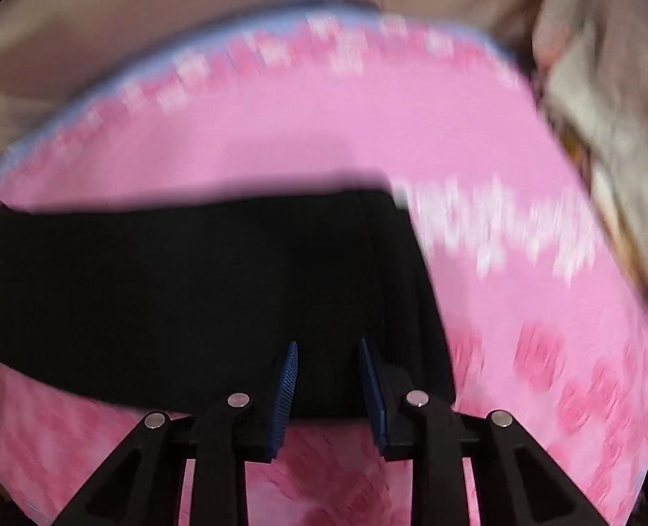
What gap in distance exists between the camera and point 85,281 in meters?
0.144

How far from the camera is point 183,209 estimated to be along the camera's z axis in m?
0.160

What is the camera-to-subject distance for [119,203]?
195 mm

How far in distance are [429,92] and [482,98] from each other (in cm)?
5.1

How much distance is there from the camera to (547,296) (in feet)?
0.444

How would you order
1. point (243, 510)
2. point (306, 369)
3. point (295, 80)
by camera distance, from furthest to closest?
point (295, 80) → point (306, 369) → point (243, 510)

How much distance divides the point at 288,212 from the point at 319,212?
0.016 meters

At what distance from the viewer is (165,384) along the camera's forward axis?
116mm

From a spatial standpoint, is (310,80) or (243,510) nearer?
(243,510)

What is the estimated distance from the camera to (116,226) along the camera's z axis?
0.530 ft

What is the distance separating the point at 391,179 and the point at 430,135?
0.052 metres

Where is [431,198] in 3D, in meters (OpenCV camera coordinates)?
(0.064, -0.039, 0.160)

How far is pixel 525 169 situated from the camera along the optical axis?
6.36 inches

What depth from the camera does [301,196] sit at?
0.155m

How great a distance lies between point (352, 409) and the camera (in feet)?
0.370

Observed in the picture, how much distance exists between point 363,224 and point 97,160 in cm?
34.3

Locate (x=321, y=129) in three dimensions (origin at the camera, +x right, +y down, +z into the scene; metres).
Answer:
(-0.002, -0.094, 0.187)

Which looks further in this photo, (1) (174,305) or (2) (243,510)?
(1) (174,305)

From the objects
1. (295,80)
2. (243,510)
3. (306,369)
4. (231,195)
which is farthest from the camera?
(295,80)

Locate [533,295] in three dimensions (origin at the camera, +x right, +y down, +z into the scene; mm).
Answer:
(124, 18, 137)

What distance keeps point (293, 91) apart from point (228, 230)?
0.148 m

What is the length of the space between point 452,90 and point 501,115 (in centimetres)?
4.8

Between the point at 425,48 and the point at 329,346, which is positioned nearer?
the point at 329,346
